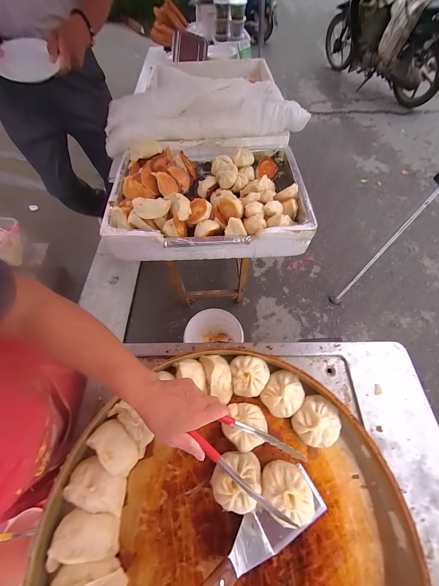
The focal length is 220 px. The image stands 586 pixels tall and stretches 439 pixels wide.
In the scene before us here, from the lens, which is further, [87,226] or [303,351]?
[87,226]

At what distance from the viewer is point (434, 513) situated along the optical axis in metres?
0.390

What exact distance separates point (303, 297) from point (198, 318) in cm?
69.3

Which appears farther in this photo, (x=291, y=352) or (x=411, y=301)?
(x=411, y=301)

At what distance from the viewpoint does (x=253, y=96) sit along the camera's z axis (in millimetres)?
905

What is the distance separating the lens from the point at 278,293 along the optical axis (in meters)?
1.394

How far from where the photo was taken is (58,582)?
12.26 inches

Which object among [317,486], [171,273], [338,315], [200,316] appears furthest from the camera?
[171,273]

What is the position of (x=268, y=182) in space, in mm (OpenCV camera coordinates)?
(163, -366, 742)

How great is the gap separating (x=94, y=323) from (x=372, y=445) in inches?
19.36

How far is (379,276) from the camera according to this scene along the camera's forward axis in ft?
4.723

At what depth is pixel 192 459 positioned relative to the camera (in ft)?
1.336

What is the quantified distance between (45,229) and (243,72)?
1.633 metres

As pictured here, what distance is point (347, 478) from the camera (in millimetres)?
390

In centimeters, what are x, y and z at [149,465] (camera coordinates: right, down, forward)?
(-12.7, 31.2, 40.3)

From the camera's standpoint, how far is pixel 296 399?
16.56 inches

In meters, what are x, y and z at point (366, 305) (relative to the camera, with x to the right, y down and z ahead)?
(0.893, 0.074, 1.351)

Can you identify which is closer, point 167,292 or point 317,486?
point 317,486

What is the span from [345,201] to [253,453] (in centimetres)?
201.1

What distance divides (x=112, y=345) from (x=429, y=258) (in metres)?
2.001

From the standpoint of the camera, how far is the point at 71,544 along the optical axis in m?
0.320

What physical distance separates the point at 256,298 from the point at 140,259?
852 mm

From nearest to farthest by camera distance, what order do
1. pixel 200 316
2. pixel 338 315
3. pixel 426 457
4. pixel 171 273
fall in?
pixel 426 457, pixel 200 316, pixel 338 315, pixel 171 273
